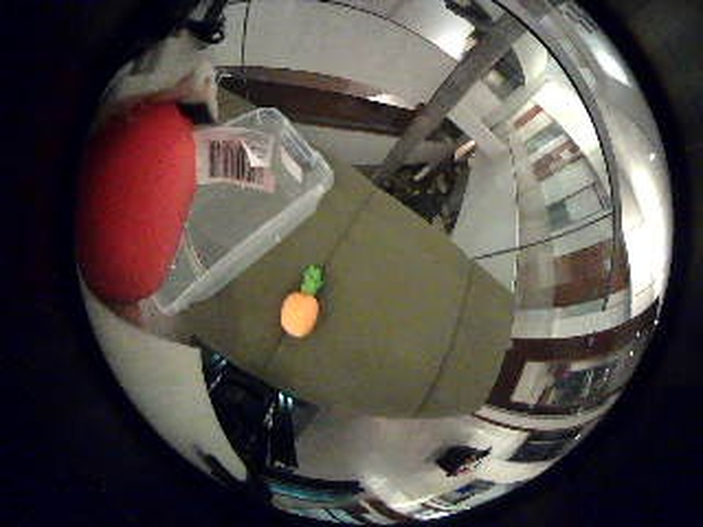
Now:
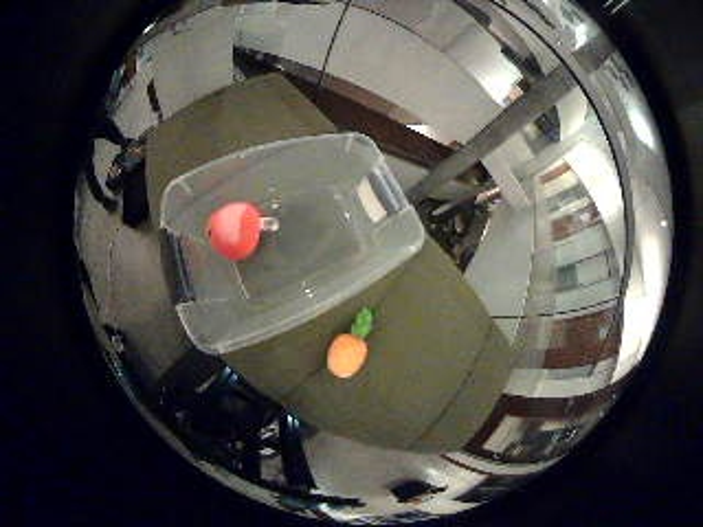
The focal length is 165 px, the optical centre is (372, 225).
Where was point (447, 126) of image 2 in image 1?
[405, 89]
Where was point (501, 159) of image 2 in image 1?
[468, 110]
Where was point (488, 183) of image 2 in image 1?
[462, 138]
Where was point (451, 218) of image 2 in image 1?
[433, 180]
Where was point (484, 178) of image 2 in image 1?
[457, 134]
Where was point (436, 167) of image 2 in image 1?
[403, 133]
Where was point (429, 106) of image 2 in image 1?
[382, 73]
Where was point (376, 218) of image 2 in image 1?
[298, 176]
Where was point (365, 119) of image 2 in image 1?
[325, 102]
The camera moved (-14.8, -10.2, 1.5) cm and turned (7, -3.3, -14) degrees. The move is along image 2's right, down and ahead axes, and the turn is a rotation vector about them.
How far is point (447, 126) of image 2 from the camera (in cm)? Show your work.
In image 1: (405, 89)
Lens distortion: too large to triangulate
Depth by eye ≈ 362.6 cm
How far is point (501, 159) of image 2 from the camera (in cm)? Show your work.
In image 1: (468, 110)
Lens distortion: too large to triangulate
Depth by eye ≈ 363.7 cm
